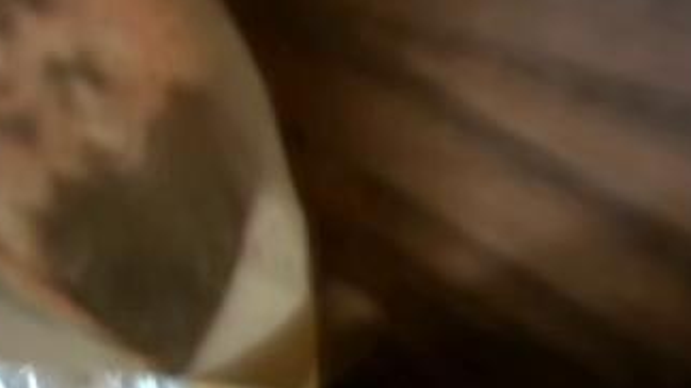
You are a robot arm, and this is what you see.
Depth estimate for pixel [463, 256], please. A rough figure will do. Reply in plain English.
Depth: 66 millimeters.
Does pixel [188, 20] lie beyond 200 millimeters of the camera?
Nope
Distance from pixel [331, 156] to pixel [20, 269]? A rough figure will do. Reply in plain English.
Close to 46 millimeters.
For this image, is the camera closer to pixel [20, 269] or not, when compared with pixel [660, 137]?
Nope
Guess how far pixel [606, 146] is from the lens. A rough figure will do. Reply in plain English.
Somewhere near 49 millimeters.
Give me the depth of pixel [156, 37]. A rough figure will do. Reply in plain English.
Estimated at 79 millimeters.
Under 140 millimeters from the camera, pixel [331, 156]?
Yep
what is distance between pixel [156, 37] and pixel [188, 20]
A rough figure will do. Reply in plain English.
Around 5 millimeters.
